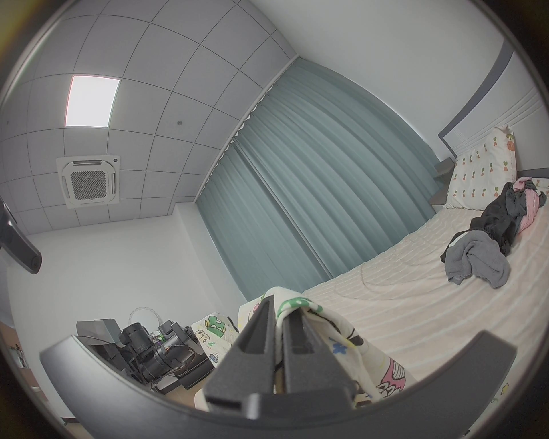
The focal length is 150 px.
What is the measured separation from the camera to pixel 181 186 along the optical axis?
2.50m

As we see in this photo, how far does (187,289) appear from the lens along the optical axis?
223.8cm

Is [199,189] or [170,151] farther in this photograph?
[199,189]

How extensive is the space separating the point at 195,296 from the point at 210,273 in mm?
506

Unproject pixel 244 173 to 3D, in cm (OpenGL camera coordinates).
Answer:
(-45.5, 70.8, -218.8)

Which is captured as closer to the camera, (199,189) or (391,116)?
(391,116)

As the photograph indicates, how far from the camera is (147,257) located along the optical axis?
6.840ft

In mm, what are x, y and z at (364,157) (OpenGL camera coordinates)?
(929, 637, -1302)

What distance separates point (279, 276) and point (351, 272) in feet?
3.56

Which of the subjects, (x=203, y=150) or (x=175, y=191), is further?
(x=175, y=191)

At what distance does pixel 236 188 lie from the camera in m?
2.31

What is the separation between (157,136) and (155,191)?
1.10m

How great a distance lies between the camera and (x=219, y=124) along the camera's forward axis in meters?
1.93

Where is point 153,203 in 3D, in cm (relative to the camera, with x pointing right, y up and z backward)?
(-230.5, 31.3, -235.8)

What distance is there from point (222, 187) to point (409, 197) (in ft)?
8.64

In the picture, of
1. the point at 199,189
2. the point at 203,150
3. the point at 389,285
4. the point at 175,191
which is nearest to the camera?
the point at 389,285

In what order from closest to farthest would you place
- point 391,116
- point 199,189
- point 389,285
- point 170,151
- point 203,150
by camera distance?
point 389,285, point 391,116, point 170,151, point 203,150, point 199,189

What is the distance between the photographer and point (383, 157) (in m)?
1.20

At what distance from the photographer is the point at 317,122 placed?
4.960 feet

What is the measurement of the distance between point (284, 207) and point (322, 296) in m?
1.12

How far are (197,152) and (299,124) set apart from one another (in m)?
1.64

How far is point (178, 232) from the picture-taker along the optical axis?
2.75 metres

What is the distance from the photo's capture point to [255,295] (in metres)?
2.31
